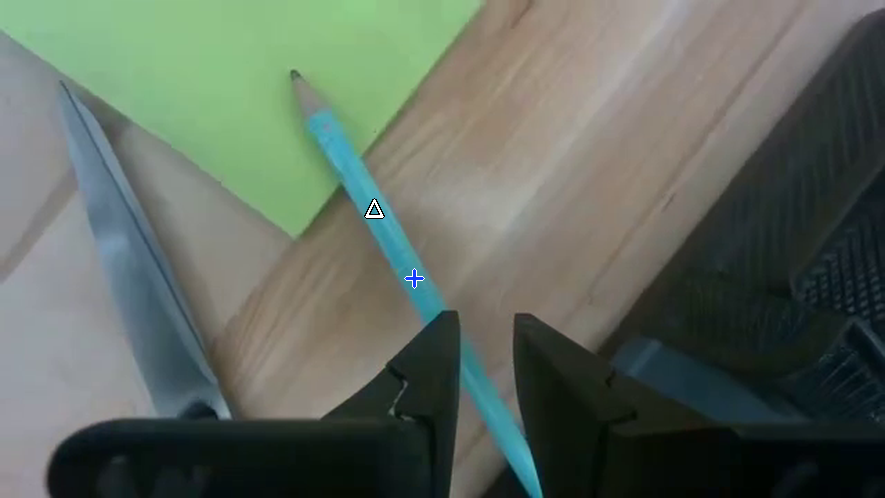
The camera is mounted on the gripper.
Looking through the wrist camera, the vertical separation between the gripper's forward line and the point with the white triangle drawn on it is 1.0 inches up.
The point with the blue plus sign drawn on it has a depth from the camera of 4.7 inches.
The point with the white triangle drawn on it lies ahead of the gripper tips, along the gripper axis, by 0.5 inches.
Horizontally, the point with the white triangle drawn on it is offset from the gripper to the left.
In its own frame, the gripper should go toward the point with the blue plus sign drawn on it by 0.7 inches left and 0.3 inches up.
